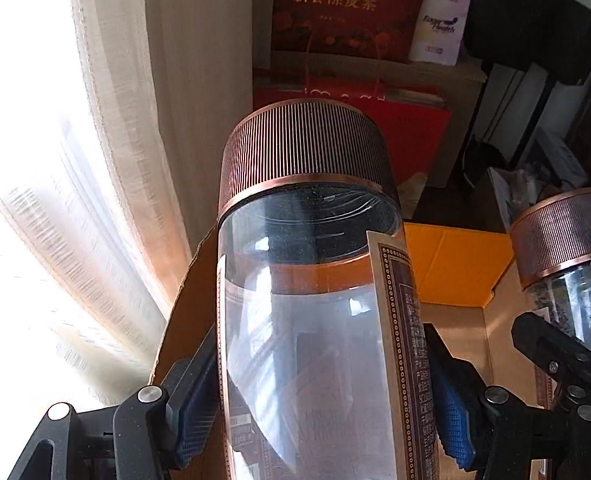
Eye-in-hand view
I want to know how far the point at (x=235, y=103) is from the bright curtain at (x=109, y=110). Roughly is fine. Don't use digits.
One hundred ninety-six millimetres.

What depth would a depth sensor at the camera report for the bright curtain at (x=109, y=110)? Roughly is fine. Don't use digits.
One hundred forty-seven millimetres.

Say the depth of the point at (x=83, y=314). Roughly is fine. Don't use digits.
Two hundred forty-nine millimetres.

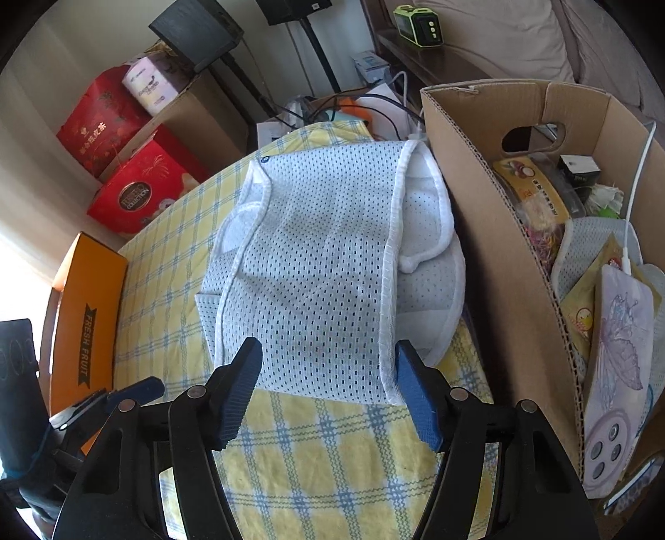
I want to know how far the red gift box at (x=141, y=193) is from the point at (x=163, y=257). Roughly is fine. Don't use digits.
Three hundred eighty-six millimetres.

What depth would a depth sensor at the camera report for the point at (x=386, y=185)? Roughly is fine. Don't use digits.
One hundred seventy-six millimetres.

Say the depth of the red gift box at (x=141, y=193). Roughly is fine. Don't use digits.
Four hundred eighty-six millimetres.

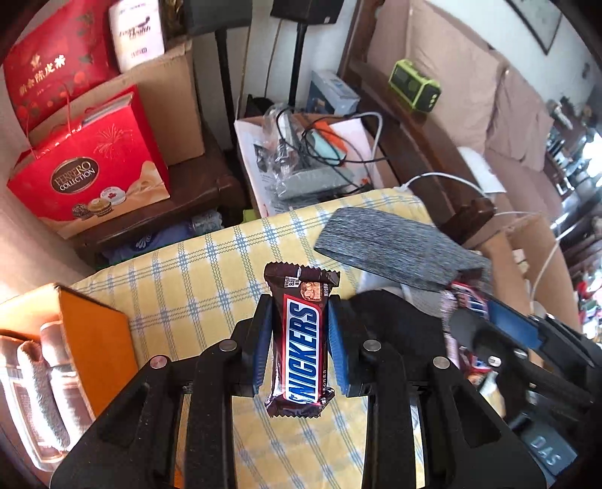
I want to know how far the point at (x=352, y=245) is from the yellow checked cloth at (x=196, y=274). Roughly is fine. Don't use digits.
One hundred forty-four millimetres.

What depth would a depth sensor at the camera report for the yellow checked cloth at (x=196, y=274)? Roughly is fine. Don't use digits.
One hundred ninety-five millimetres.

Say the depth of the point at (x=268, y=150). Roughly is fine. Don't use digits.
Four hundred fifty-one millimetres.

